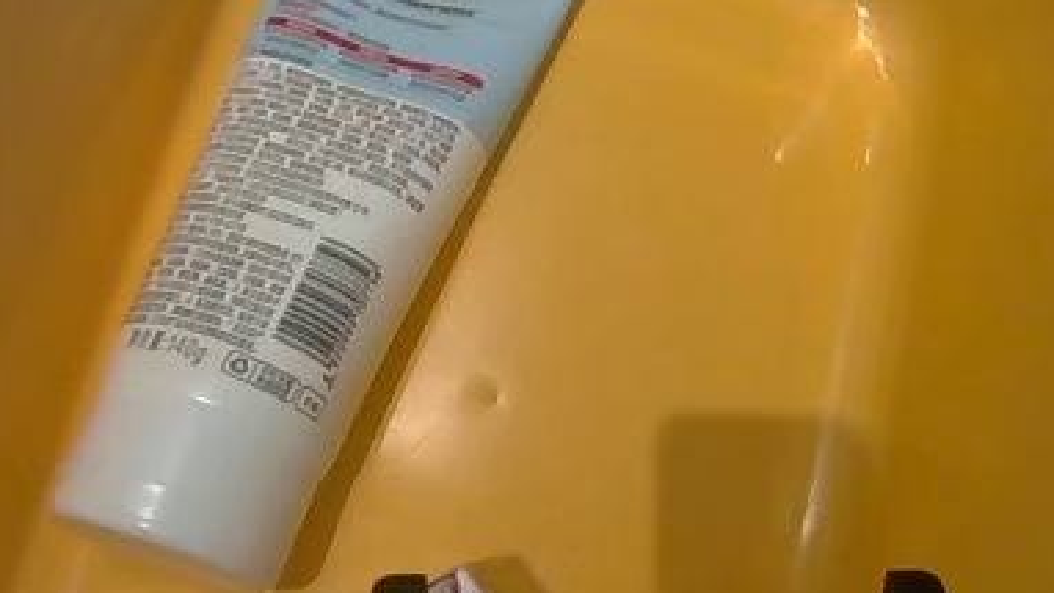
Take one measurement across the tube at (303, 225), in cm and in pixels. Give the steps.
Real size ≈ 5.4 cm
Edges: (192, 179), (424, 276)
Size in the image = √((424 − 192)² + (276 − 179)²) = 251 px
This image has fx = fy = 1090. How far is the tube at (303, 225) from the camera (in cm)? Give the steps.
Depth = focal length × real size ÷ size in the image = 1090 × 5.4 ÷ 251 = 23.5 cm
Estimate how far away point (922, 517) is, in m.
0.23
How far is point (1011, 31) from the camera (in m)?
0.24
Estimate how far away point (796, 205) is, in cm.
28.3
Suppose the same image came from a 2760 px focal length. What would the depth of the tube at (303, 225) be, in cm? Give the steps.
Depth = focal length × real size ÷ size in the image = 2760 × 5.4 ÷ 251 = 59.4 cm
